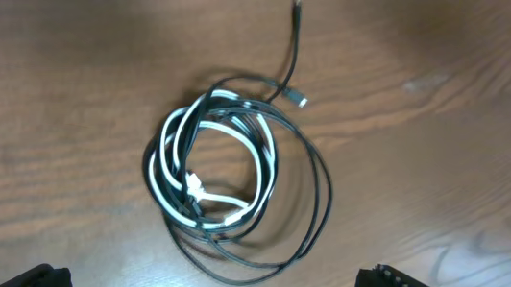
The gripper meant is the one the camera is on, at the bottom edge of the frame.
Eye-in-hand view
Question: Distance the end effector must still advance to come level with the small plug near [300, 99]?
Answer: 0.274 meters

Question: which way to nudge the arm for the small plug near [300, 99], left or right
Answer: right

